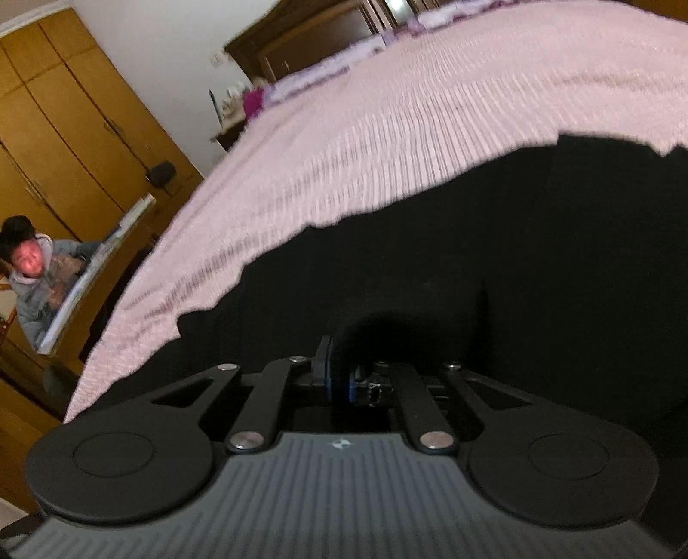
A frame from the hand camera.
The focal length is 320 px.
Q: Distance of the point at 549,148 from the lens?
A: 20.3 centimetres
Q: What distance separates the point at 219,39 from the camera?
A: 167.6 centimetres
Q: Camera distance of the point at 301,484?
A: 4.6 centimetres
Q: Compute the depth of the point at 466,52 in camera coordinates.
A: 57.0 centimetres
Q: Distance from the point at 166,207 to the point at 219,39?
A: 132.3 centimetres
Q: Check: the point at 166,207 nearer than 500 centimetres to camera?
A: Yep
